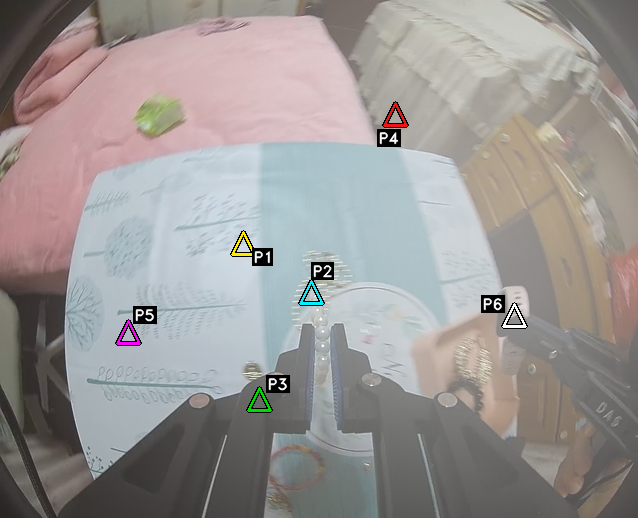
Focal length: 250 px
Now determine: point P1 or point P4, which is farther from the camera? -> point P4
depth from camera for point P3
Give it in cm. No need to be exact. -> 7 centimeters
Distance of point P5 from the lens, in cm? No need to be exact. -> 21 centimeters
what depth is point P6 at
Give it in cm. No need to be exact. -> 11 centimeters
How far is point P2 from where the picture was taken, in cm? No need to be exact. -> 27 centimeters
